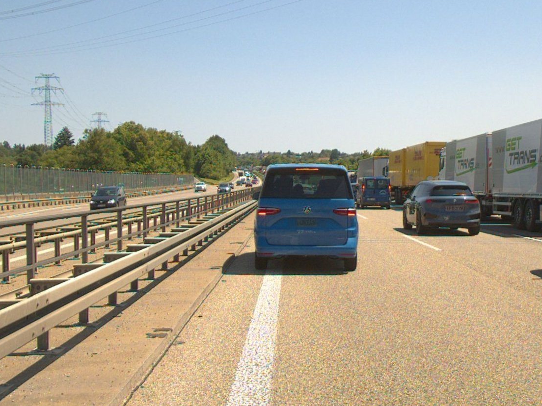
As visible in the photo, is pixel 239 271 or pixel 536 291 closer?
pixel 536 291

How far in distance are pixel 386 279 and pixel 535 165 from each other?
49.8 ft

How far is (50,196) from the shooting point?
79997 millimetres

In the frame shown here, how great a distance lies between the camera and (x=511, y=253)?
18.2 metres

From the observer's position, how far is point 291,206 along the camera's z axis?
13.7 meters

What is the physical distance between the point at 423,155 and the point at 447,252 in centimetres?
3073

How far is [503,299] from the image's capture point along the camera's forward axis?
10.7m

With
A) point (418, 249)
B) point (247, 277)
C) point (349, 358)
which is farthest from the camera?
point (418, 249)

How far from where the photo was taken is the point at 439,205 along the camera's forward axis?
2450 centimetres

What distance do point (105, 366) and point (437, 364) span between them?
2.77m

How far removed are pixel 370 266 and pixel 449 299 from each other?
4586 millimetres

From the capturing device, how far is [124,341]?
7518 mm

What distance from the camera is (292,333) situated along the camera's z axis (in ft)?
27.5

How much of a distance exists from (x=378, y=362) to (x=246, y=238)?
14.8 metres

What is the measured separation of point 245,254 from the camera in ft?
58.2

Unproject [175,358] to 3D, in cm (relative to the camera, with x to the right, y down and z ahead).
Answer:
(-85, 132, 720)

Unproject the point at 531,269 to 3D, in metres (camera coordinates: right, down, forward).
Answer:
(4.92, 1.20, 14.78)

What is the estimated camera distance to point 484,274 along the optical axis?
13.8 m

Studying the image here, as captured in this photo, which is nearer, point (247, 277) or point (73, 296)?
point (73, 296)

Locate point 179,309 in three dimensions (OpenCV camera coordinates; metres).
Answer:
(-1.08, 1.20, 9.45)

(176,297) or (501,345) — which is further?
(176,297)

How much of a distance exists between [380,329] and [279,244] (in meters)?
5.36

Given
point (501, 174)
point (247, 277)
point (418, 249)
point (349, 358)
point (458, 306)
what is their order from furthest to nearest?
point (501, 174) > point (418, 249) > point (247, 277) > point (458, 306) > point (349, 358)
